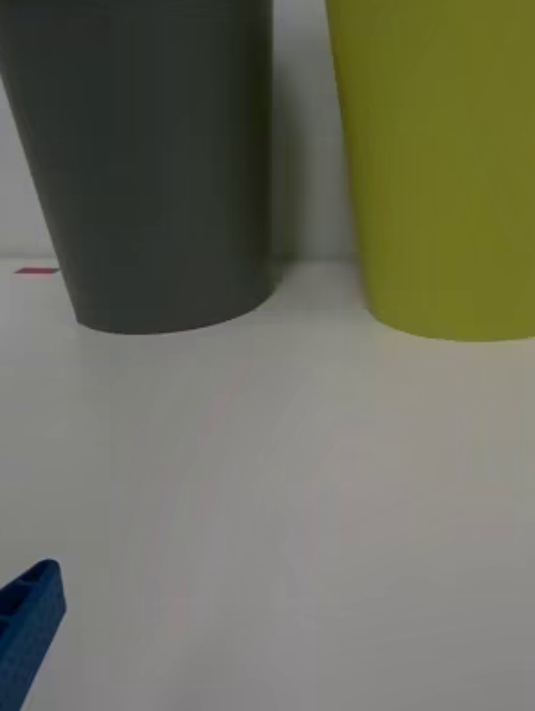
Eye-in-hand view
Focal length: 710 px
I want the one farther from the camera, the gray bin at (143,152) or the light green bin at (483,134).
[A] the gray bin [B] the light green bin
[A] the gray bin

